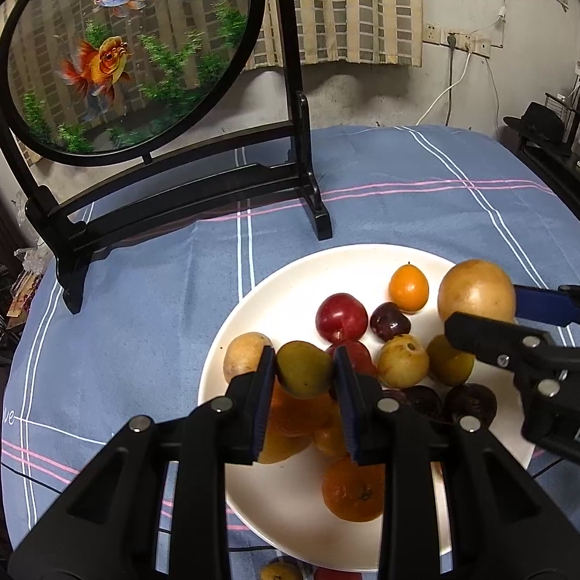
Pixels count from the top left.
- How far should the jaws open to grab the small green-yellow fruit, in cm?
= 2.3
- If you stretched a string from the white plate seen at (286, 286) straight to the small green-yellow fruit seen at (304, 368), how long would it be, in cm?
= 12.5
